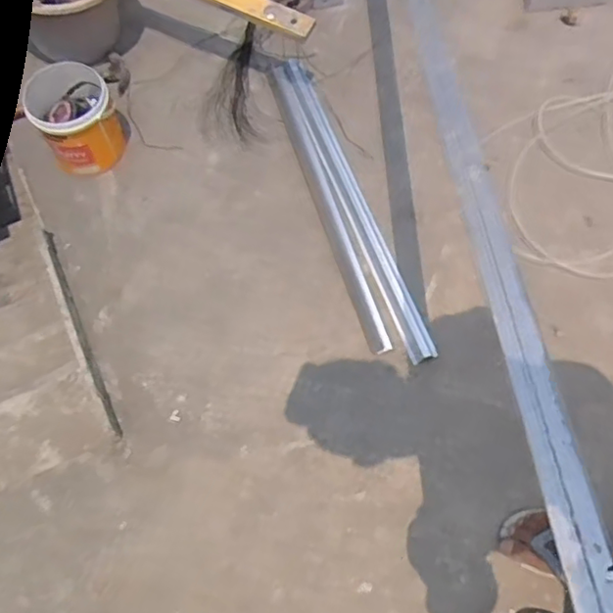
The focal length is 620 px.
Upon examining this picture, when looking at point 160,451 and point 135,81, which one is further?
point 135,81

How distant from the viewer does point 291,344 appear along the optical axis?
113.4 cm

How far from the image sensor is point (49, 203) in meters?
1.254

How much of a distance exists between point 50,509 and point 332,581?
46.7 cm

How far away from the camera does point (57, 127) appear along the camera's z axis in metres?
1.157

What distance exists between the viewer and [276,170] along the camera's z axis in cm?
130.4

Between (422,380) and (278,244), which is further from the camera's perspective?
(278,244)

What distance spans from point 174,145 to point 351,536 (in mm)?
861

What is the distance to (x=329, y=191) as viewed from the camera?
1267mm

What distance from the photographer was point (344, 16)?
1494 millimetres

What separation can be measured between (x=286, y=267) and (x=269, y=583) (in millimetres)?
553

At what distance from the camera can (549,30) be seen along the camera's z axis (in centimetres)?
147.0

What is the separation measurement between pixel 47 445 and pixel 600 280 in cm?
116.0

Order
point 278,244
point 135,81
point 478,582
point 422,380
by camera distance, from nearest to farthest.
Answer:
point 478,582
point 422,380
point 278,244
point 135,81

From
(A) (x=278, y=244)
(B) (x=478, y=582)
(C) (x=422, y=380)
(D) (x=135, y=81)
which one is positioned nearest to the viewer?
(B) (x=478, y=582)

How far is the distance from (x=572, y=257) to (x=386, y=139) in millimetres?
455

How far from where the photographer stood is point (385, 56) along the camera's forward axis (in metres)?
1.459

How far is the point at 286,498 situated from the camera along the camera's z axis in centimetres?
101.8

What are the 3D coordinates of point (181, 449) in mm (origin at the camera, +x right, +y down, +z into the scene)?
(-213, 245, 1057)

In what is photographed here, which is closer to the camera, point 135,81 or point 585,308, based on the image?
point 585,308

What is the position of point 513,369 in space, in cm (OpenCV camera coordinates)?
(18.9, 5.8, 56.6)

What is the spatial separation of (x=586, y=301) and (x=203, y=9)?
1048 millimetres

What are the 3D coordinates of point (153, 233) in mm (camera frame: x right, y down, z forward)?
(-307, -146, 1242)
